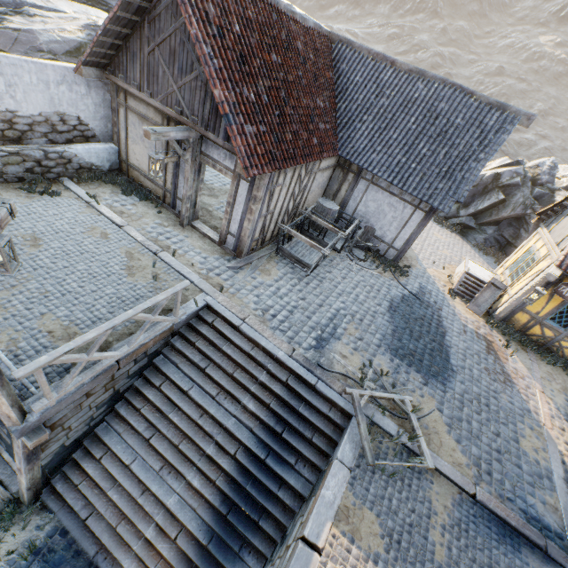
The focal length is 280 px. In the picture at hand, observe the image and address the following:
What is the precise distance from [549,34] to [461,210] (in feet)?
306

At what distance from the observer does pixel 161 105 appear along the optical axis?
7434mm

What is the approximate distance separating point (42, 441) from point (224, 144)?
6887 mm

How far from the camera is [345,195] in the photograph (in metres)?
11.6

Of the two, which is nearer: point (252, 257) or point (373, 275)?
point (252, 257)

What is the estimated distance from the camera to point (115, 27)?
6.62 m

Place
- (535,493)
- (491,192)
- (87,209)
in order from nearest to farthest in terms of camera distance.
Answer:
(535,493), (87,209), (491,192)

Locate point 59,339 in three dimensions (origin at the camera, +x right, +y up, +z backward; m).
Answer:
(-4.25, -1.05, -5.39)

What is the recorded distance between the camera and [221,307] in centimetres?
721

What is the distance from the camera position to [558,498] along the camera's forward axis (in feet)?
20.9

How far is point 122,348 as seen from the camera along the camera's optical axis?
5.44 metres

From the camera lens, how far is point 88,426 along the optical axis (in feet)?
19.9

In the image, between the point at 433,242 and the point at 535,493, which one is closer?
the point at 535,493

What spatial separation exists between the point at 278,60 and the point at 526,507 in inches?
478

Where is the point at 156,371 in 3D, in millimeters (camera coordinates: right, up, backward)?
(-3058, -2099, -6820)

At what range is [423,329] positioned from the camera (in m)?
9.33

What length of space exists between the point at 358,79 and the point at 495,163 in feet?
46.4

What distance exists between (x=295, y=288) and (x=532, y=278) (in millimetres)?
8668

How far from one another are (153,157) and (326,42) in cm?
852

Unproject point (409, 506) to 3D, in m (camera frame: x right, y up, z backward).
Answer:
(2.33, -4.13, -5.27)

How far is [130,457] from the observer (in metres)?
6.21

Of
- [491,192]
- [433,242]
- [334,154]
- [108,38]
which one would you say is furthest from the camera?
[491,192]

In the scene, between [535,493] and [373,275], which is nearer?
[535,493]
